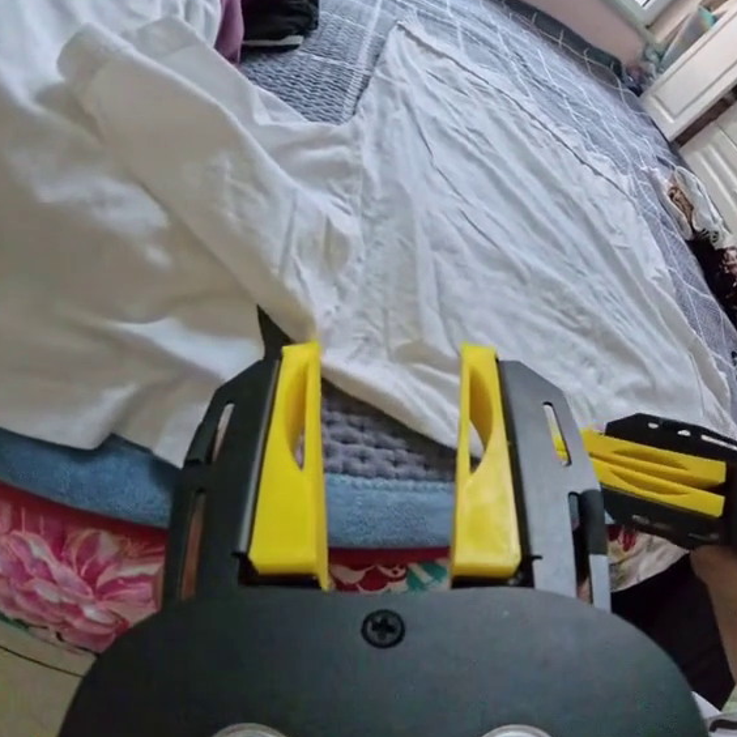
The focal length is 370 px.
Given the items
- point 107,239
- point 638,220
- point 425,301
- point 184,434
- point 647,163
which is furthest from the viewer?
point 647,163

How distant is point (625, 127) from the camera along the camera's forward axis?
1.015 metres

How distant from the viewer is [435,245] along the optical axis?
0.955ft

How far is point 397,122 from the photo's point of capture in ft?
1.136

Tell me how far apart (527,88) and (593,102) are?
595mm

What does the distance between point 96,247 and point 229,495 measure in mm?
126

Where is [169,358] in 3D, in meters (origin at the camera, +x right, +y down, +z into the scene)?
(-0.090, -0.004, 0.153)

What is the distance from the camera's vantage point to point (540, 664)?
0.042m

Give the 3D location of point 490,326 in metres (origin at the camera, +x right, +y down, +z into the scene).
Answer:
(0.098, -0.034, 0.285)

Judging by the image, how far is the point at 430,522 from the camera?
20.5 cm

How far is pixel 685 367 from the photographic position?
44.8 cm

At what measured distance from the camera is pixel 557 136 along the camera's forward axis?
0.588 meters

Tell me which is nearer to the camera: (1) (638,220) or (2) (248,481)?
(2) (248,481)

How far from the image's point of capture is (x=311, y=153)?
266 mm

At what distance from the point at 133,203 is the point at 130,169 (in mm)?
16

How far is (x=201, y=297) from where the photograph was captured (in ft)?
0.562

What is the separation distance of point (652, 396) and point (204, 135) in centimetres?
49.4

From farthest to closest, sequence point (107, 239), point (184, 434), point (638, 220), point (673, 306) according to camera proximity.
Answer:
1. point (638, 220)
2. point (673, 306)
3. point (184, 434)
4. point (107, 239)

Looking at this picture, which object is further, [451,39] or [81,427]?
[451,39]

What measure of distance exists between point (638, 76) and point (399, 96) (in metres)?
2.266

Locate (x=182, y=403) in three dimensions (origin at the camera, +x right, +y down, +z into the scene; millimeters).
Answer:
(-86, 17, 159)

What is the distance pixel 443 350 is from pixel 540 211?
28.9 cm

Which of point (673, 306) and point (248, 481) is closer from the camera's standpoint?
point (248, 481)
